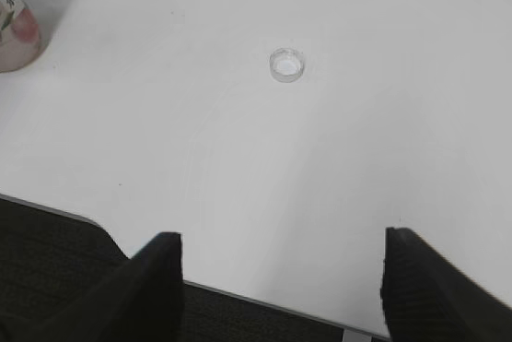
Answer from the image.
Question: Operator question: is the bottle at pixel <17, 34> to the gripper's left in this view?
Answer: yep

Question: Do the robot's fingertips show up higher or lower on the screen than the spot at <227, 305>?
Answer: higher

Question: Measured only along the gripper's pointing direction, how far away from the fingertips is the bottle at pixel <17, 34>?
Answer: 29.5 cm

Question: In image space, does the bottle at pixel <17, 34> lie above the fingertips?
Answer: yep

